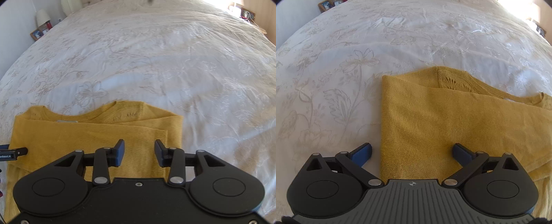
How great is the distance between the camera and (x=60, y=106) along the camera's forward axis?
263 mm

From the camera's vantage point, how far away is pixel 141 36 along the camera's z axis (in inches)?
16.20

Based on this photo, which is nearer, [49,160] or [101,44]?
[49,160]

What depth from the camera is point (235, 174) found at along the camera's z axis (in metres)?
0.05

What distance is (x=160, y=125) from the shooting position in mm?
201

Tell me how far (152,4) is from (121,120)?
1009mm

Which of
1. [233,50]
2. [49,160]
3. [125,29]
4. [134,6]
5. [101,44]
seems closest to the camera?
[49,160]

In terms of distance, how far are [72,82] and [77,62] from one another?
110mm

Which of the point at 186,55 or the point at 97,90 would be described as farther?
the point at 186,55

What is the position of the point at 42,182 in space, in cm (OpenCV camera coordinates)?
(-4.9, 3.5, 4.3)

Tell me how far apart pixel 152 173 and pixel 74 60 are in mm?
420

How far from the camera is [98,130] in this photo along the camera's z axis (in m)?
0.21

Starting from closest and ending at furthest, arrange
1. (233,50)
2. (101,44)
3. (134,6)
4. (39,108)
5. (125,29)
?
(39,108), (233,50), (101,44), (125,29), (134,6)

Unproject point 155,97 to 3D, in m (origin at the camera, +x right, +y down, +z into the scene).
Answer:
(0.029, -0.028, 0.236)

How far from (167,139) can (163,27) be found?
47.7cm

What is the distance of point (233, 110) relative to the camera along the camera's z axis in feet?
0.64

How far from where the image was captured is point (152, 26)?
18.46 inches

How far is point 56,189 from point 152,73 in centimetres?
27.2

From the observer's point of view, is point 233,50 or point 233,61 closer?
point 233,61

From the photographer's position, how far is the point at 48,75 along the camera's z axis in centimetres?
36.0

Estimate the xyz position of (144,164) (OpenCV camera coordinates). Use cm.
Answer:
(0.7, 7.4, 17.5)

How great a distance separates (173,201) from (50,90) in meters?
0.39

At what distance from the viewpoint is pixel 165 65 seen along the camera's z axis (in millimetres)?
288
